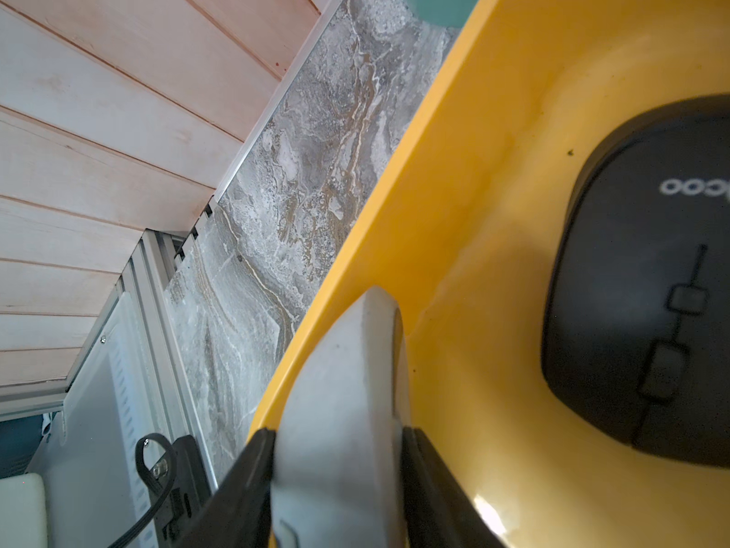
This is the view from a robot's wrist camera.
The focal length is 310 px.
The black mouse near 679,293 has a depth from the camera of 3.5 in.
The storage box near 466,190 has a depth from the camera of 5.0 in.
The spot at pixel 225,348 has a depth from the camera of 9.2 in.
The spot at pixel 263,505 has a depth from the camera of 3.0 in.
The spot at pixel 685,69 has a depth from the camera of 4.4 in.
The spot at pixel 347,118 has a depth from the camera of 7.6 in.
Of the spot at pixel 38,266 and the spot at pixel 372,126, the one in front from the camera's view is the spot at pixel 372,126.
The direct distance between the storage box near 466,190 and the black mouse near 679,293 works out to 2.7 in.
